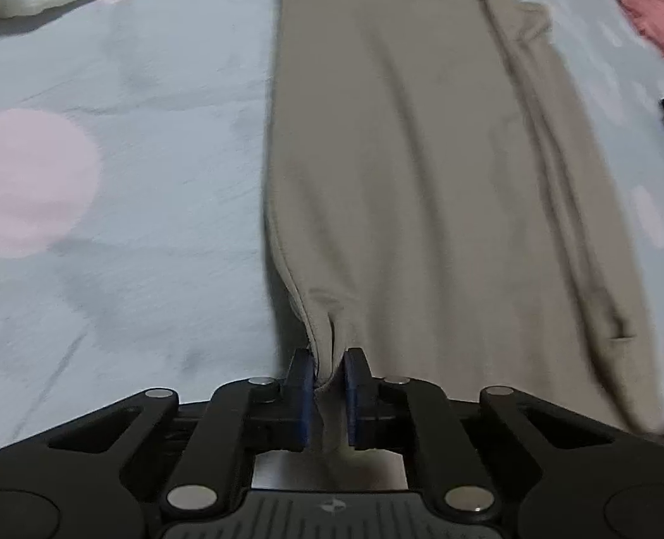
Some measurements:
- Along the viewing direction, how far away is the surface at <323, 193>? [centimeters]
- 21.0 cm.
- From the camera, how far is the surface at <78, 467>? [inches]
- That's 2.5 in.
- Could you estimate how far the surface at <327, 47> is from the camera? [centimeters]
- Its depth is about 25.0 cm.
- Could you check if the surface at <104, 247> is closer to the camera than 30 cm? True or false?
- true
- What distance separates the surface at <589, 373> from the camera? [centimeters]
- It's about 25.3 cm away.
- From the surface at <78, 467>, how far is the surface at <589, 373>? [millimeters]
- That's roughly 276 mm.
